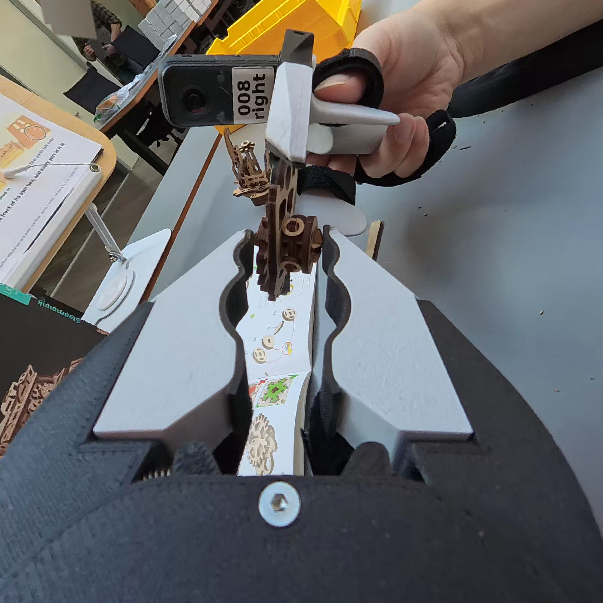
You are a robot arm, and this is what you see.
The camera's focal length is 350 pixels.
Depth reading at the point at x=289, y=416?

Roughly 23.2 centimeters

In this image, is the point at x=189, y=428 over 10 centimeters away from the camera? Answer yes or no.

No

Is the point at x=92, y=390 in front of the point at x=173, y=63, as seen from the camera? Answer yes or no.

Yes

What's the z-distance of the point at x=300, y=51 from the camera?

Roughly 15.3 centimeters

Give me the range from the camera to the point at x=176, y=34.

Roughly 257.2 centimeters

Please report the distance between the lens and the point at x=345, y=375.

Roughly 7.6 centimeters

